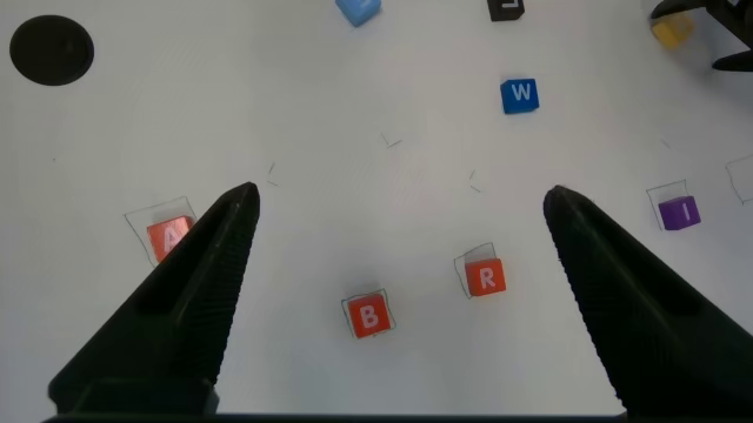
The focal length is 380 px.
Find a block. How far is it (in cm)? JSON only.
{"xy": [519, 89], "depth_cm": 36.0}
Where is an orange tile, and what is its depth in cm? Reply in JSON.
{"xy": [485, 274], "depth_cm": 33.9}
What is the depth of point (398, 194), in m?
0.346
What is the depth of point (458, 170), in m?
0.359
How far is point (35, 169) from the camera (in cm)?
29.4
